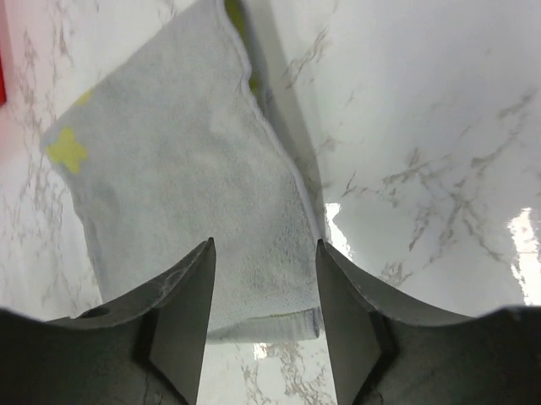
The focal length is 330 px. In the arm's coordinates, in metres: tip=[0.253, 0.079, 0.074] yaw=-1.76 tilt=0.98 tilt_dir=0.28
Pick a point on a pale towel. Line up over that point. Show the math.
Pale towel: at (170, 159)
Where the gripper would land: (324, 233)
Offset right in the picture: about -0.133 m
Offset up in the picture: about 0.053 m
Picture right, in the arm's axes = (cos(yaw), sin(yaw)) = (cos(-1.76), sin(-1.76)) = (-0.188, -0.982)
Picture up, in the arm's axes = (-sin(yaw), cos(yaw)) = (0.982, -0.188)
Move = offset right * picture right + offset up * picture up = -0.133 * (-0.188, -0.982) + 0.053 * (0.982, -0.188) = (0.077, 0.121) m
New position = tip + move = (0.253, 0.079) + (0.077, 0.121) = (0.330, 0.200) m
Length of the move = sqrt(0.077^2 + 0.121^2) = 0.143 m
Lined up to begin with (within 0.02 m)? 0.143 >= 0.02, so no
